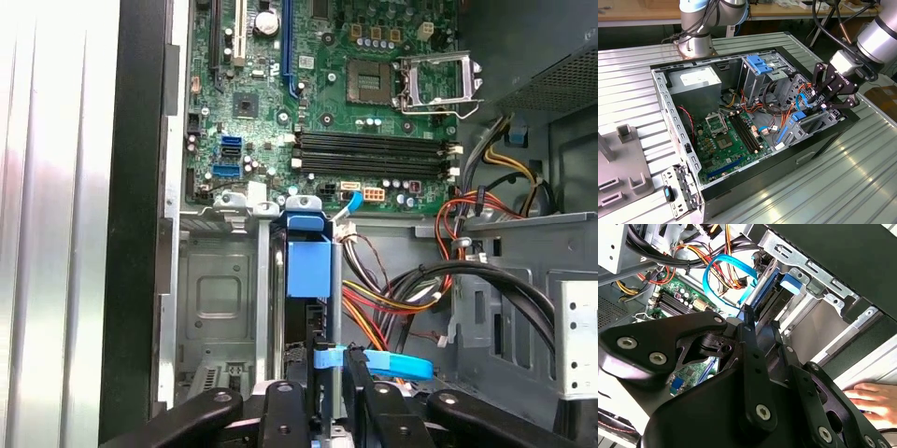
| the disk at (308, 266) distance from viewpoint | 7.0 inches. |
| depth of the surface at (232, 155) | 12.3 inches. |
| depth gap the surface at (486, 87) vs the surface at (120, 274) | 6.9 inches. |
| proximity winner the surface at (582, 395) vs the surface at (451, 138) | The surface at (582, 395). |
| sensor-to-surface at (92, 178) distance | 12.4 inches. |
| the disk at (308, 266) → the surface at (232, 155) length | 6.6 inches. |
